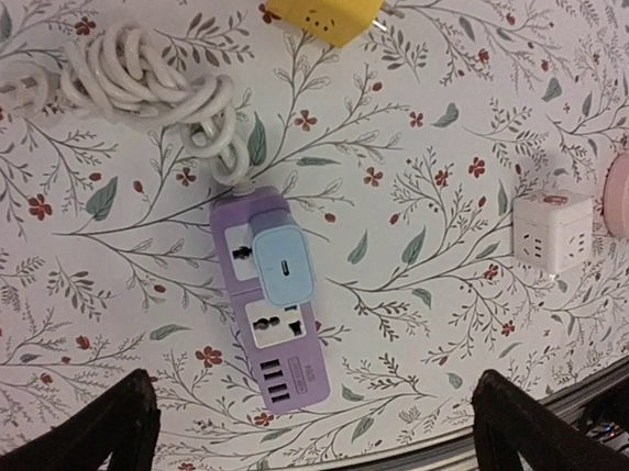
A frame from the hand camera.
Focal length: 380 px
Suppose a gust pushed the purple power strip leftward in the camera's view. Would that bring it nearer to the white cube at <552, 222> side to side?
A: no
B: yes
A
Which way in the image should the purple power strip be dragged so it ends up nearer the white cube at <552, 222>, right or left?
A: left
B: right
B
